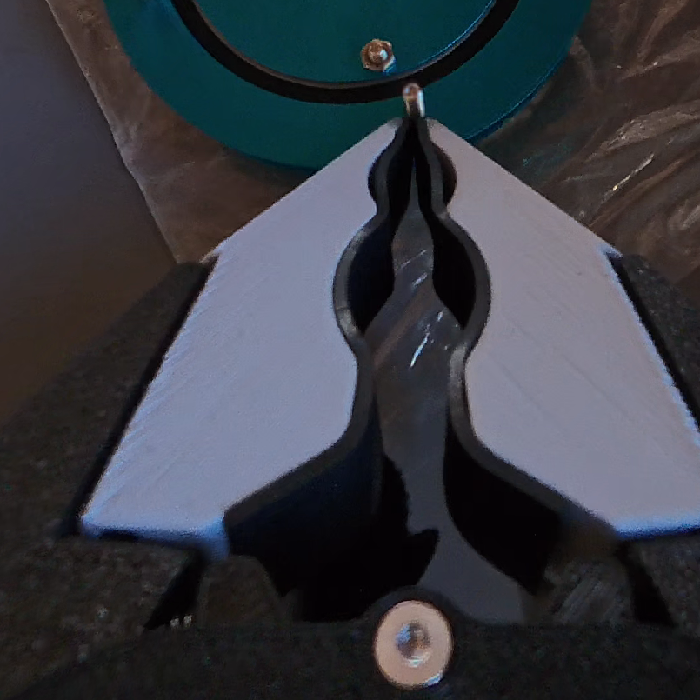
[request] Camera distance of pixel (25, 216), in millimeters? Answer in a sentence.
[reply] It's 187mm away.
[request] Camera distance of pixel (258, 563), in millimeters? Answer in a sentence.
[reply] It's 66mm away.
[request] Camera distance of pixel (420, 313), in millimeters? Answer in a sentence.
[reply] It's 163mm away.
